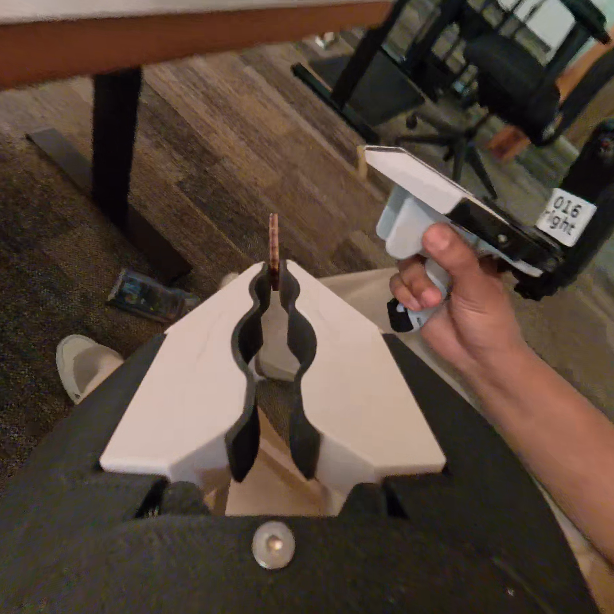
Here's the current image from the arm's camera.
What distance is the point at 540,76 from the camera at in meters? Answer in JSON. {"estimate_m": 1.49}
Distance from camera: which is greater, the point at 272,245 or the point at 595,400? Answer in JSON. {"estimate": "point at 595,400"}
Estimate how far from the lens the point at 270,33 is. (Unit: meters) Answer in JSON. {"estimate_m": 0.29}
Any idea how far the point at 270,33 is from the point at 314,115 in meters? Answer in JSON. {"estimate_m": 1.53}
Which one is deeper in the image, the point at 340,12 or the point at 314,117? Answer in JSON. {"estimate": "point at 314,117"}
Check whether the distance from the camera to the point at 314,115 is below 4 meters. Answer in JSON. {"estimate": true}
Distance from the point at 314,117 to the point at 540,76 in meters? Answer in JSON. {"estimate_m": 0.91}
